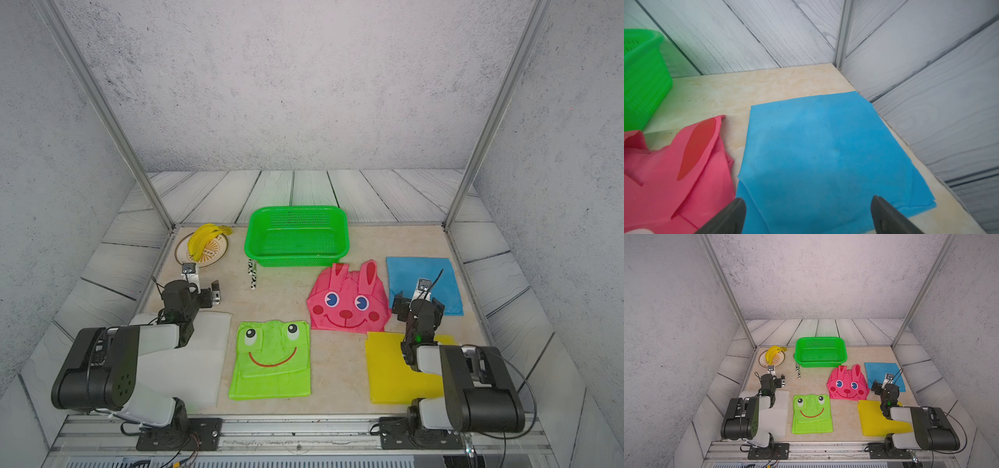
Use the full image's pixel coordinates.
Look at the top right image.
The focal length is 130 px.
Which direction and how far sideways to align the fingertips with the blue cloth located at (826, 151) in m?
Around 0.024 meters to the right.
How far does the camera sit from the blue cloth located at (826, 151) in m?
That's 0.188 meters.
